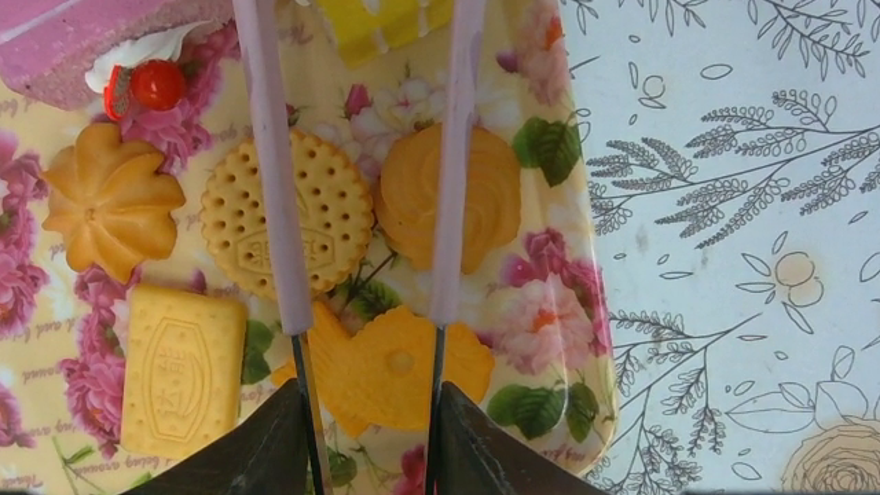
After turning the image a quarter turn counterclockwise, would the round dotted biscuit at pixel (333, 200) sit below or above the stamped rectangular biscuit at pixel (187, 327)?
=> Above
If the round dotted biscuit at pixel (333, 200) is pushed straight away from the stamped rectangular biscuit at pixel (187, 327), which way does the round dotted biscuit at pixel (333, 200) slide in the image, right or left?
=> Right
